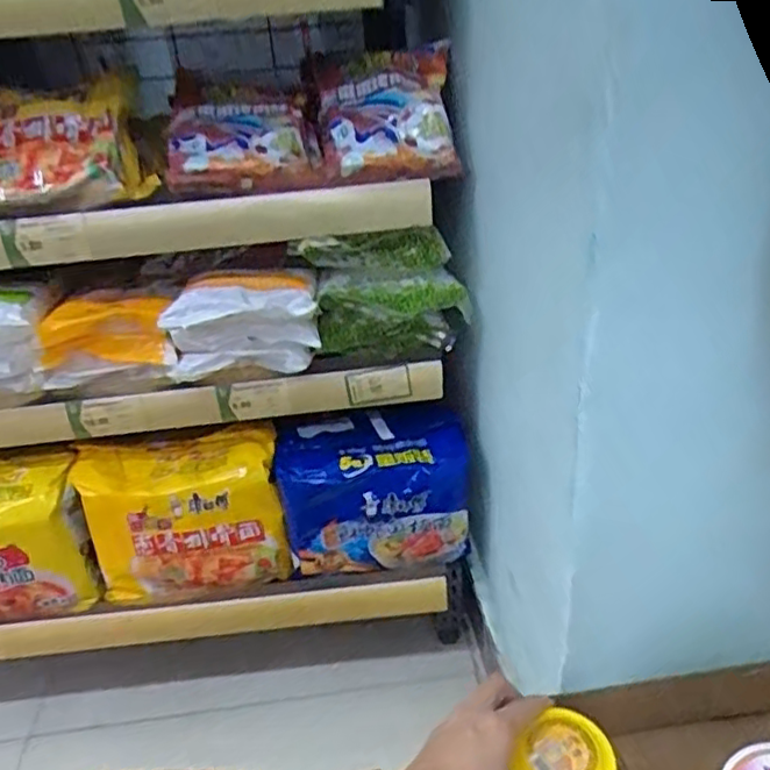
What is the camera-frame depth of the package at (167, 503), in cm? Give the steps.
Opposite edges: (86, 525), (279, 498)
Real size across the view ≈ 20.6 cm
Size in the image = √((279 - 86)² + (525 - 498)²) = 195 px
Focal length ≈ 700 px
Depth = focal length · real size / size in the image = 700 · 20.6 / 195 = 73.9 cm
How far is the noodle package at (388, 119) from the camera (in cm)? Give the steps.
Opposite edges: (317, 118), (448, 118)
Real size across the view ≈ 11.9 cm
Size in the image = 448 - 317 = 131 px
Depth = focal length · real size / size in the image = 700 · 11.9 / 131 = 63.6 cm
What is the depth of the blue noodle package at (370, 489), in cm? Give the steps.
Opposite edges: (276, 487), (468, 487)
Real size across the view ≈ 20.5 cm
Size in the image = 468 - 276 = 192 px
Depth = focal length · real size / size in the image = 700 · 20.5 / 192 = 74.7 cm
